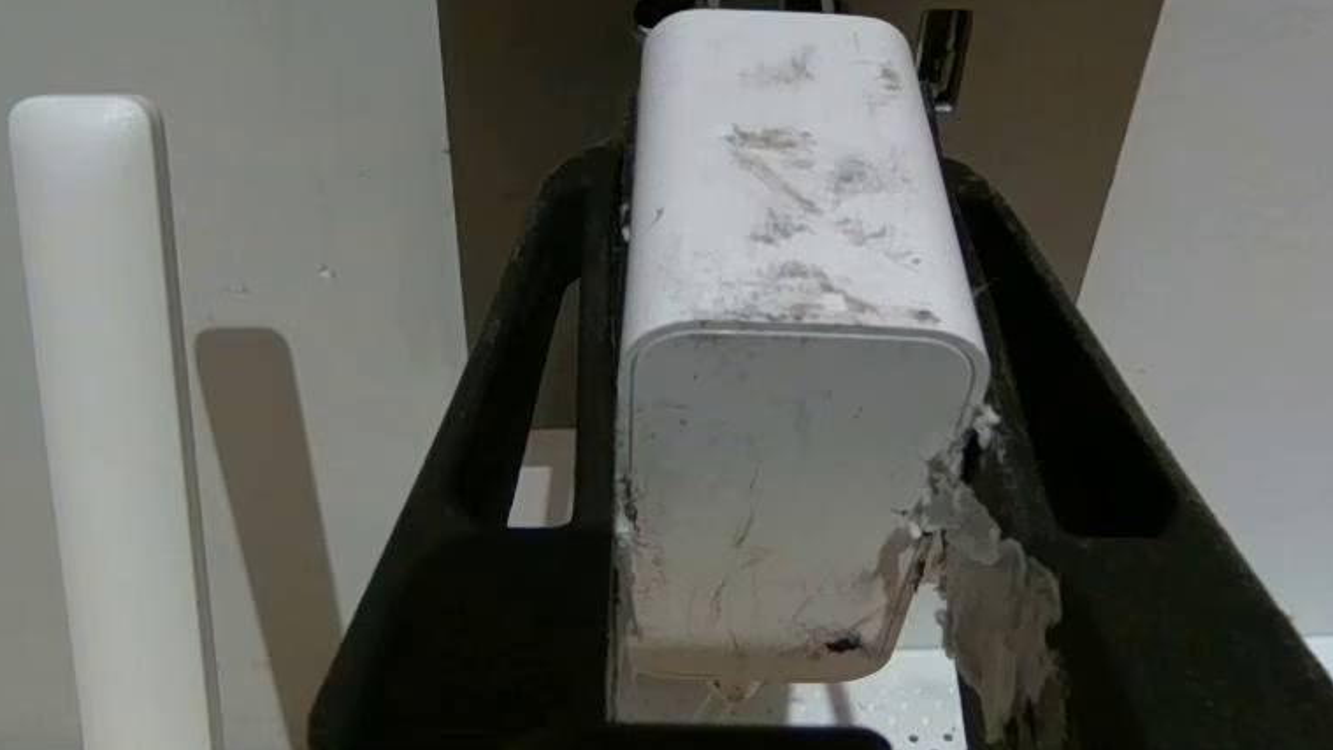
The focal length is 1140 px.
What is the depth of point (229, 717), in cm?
20.4
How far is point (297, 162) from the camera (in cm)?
14.9
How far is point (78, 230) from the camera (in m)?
0.110
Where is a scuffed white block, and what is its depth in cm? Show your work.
Pixel: (801, 341)
Endpoints: (623, 342), (984, 354)
Size in pixels = sqrt((984 - 623)^2 + (354 - 342)^2) = 361 px
Physical size ≈ 3.0 cm
Distance = focal length * physical size / size in pixels = 1140 * 3.0 / 361 = 9.5 cm
